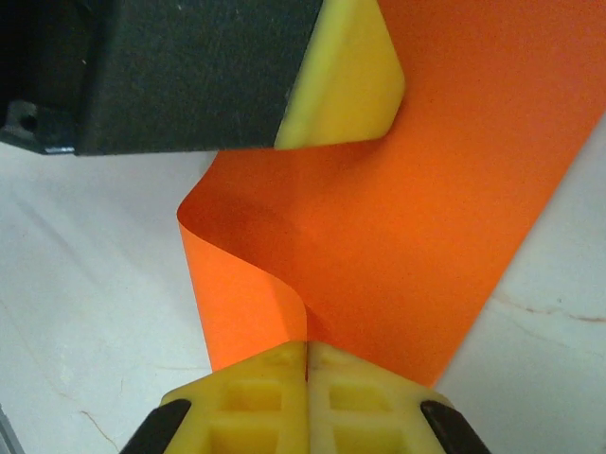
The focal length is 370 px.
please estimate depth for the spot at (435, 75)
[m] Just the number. 0.094
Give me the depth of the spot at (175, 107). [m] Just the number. 0.063
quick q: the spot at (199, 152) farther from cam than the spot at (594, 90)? yes
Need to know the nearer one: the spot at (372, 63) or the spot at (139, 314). spot at (372, 63)
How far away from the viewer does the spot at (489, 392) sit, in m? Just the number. 0.088
